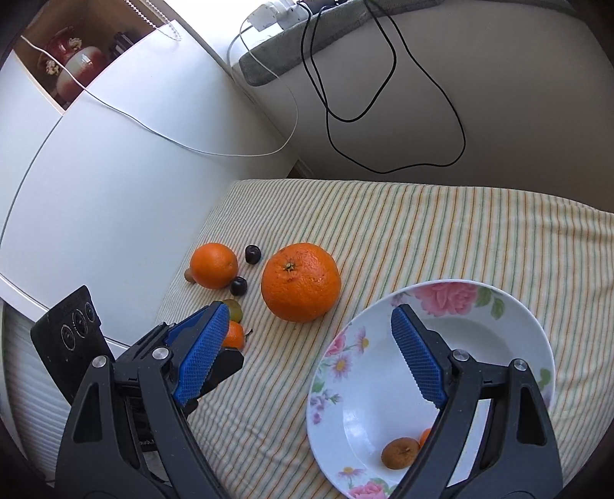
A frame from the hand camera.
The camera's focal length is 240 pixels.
Q: Exceeds 2 inches in width: the large orange at 301,281?
A: No B: Yes
A: B: Yes
Q: What is the depth value of the smaller orange at 235,336?
A: 5.7 inches B: 9.3 inches
A: B: 9.3 inches
